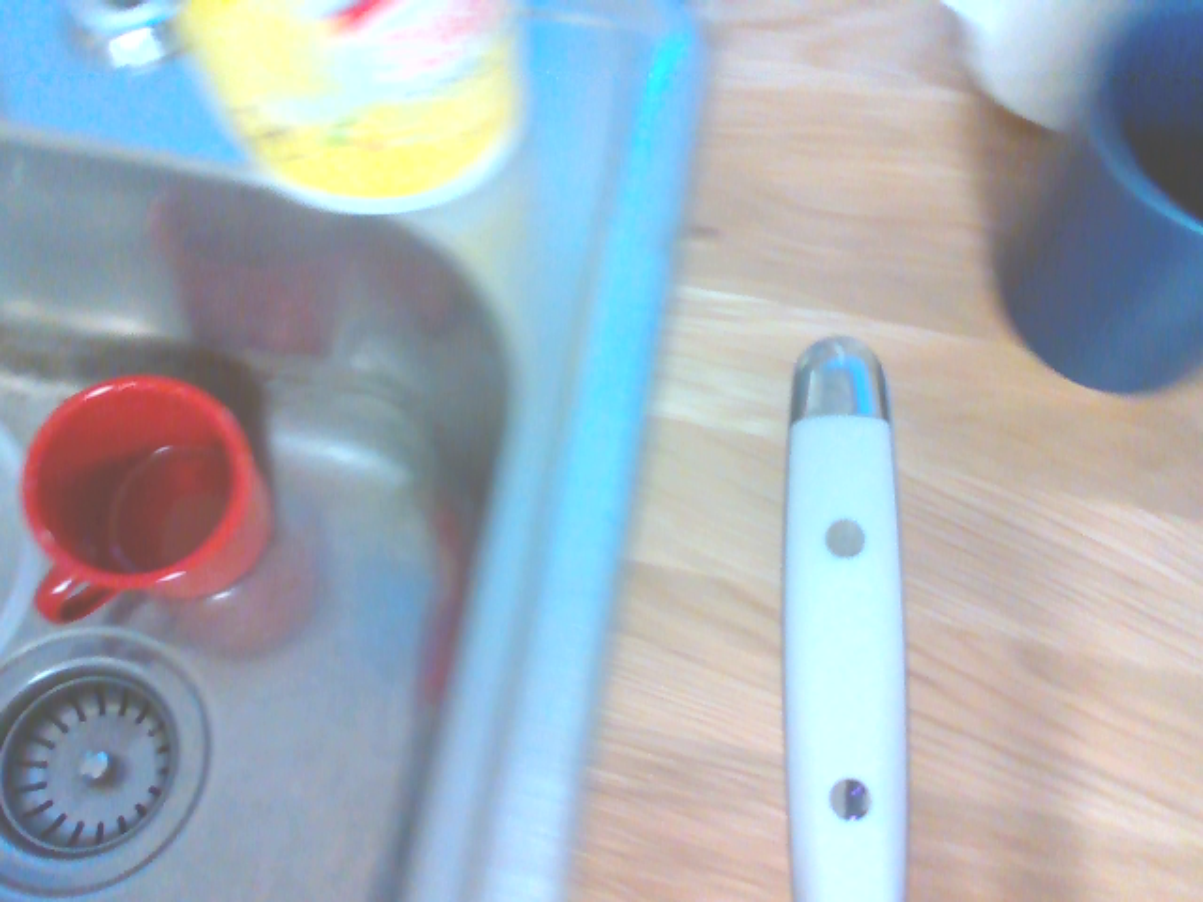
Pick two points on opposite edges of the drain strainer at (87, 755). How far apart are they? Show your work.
Physical size ≈ 7.9 cm
Edges: (87, 677), (87, 854)
Apparent size = 854 - 677 = 177 px
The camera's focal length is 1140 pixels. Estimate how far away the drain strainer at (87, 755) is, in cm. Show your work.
Distance = focal length · physical size / apparent size = 1140 · 7.9 / 177 = 50.9 cm
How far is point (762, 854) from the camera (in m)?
0.33
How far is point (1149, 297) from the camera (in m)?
0.33
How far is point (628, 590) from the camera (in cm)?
35.0
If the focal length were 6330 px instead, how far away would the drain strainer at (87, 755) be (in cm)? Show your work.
Distance = focal length · physical size / apparent size = 6330 · 7.9 / 177 = 282.5 cm
